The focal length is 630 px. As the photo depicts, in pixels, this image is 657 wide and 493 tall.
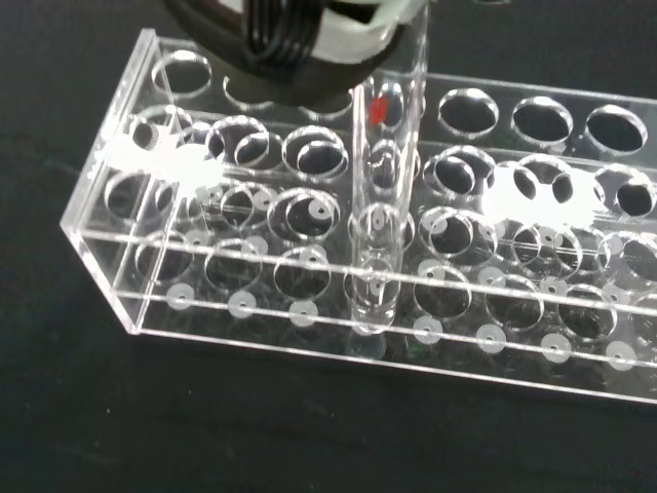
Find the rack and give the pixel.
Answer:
[257,319]

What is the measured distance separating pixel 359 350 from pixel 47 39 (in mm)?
224

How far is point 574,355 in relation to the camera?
0.760ft

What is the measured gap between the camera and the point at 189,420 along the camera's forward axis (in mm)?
224

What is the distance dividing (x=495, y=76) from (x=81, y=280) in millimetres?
215

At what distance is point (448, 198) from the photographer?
0.205 m

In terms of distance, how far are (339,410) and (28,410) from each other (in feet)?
0.362

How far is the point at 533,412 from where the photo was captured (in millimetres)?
229

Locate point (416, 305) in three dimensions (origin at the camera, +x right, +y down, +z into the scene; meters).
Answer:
(0.030, 0.021, 0.224)

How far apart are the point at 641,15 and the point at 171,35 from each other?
249 mm

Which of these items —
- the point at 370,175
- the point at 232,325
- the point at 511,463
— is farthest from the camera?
the point at 232,325

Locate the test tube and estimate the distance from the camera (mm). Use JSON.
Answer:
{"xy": [385, 195], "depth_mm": 170}

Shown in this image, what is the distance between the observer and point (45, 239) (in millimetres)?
259

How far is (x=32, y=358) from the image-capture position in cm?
23.4

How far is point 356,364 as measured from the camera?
236 mm

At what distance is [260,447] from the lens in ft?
0.721

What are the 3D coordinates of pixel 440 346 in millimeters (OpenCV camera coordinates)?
(42, 38, 238)

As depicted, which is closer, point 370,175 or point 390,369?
point 370,175

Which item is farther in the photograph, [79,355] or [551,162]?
[79,355]
